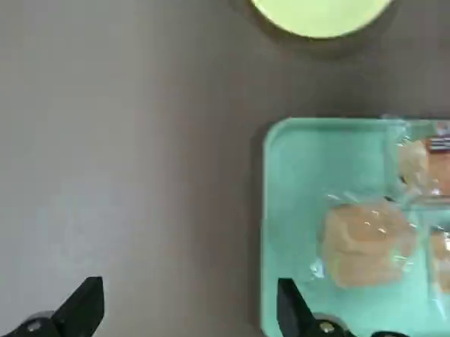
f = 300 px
[request] If the camera were level and pointing due south, would the green tray seen at x=315, y=157 be toward the east or west?
[reply] West
[request] If this photo were printed and then turned round through a full circle, which side would the yellow plate seen at x=307, y=18 be on, left or right?
[reply] Right
